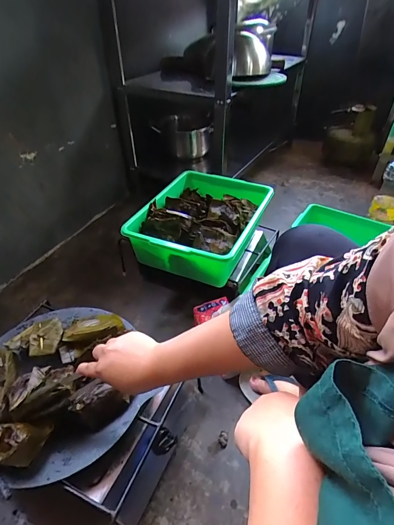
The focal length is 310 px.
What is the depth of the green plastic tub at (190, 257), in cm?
90.9
